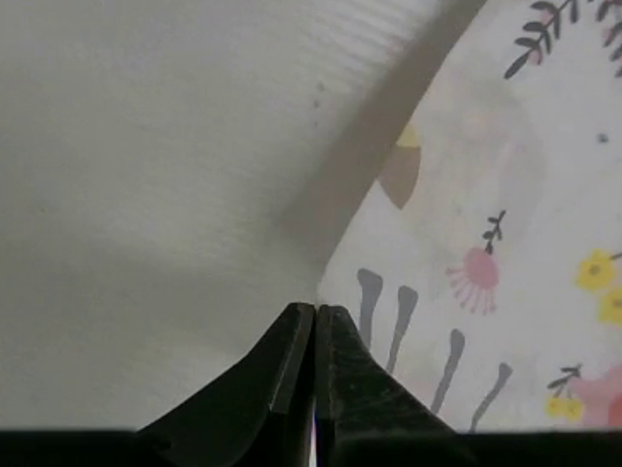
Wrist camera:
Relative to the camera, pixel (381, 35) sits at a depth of 18.3 cm.
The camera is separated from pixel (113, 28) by 17.4 cm.
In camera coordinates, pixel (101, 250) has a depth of 18.5 cm.
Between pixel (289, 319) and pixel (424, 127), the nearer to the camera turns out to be pixel (289, 319).
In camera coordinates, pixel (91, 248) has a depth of 18.4 cm.
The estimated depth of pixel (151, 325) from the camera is 19.1 cm.
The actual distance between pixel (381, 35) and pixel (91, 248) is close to 9.8 cm.
